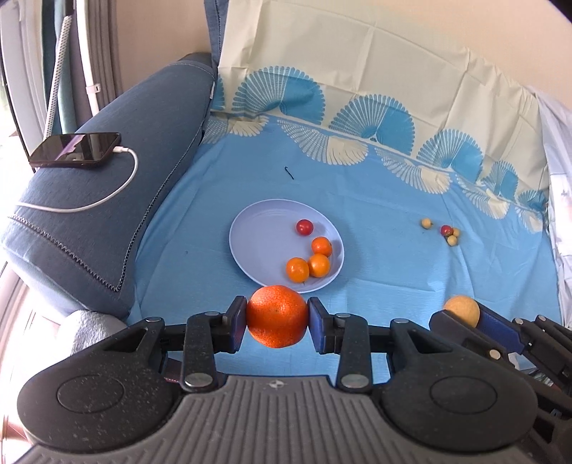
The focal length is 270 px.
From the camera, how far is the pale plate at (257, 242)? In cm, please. 44.7 centimeters
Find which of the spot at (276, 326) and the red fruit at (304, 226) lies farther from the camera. the red fruit at (304, 226)
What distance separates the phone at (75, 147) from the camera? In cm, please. 28.9 centimeters
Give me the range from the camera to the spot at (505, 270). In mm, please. 521 millimeters
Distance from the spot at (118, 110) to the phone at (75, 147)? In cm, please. 13.9 centimeters
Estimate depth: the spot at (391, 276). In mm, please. 457 millimeters
